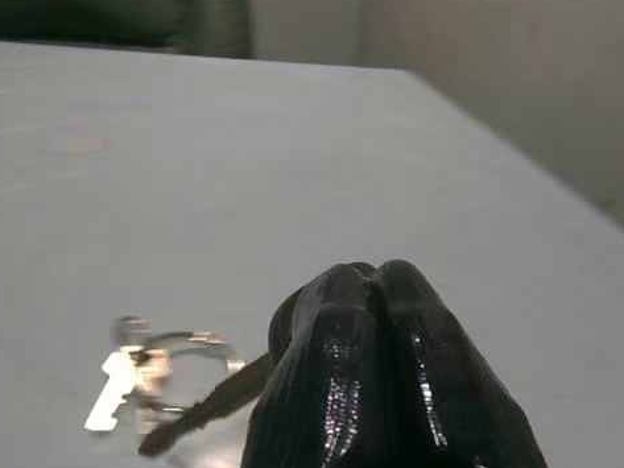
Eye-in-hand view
Distance between the point at (451, 330) and the point at (67, 422) please
A. 4.3 inches
B. 2.0 inches
C. 2.9 inches
D. 6.4 inches
=> D.
Distance between the point at (50, 149) and the point at (587, 368) please
A. 16.1 inches
B. 29.6 inches
=> A.
Distance between the point at (32, 389) and the point at (114, 69) please
A. 53.2 inches
B. 30.8 inches
C. 17.8 inches
=> B.
Say whether the point at (451, 330) sits closer to the lens than the point at (32, 389) does.
A. Yes
B. No
=> A.
Which is farther out, the point at (587, 368) or the point at (342, 318)?
A. the point at (587, 368)
B. the point at (342, 318)
=> A.
what depth is the point at (67, 422) at
A. 1.5 inches
B. 7.2 inches
C. 0.7 inches
D. 3.3 inches
=> B.
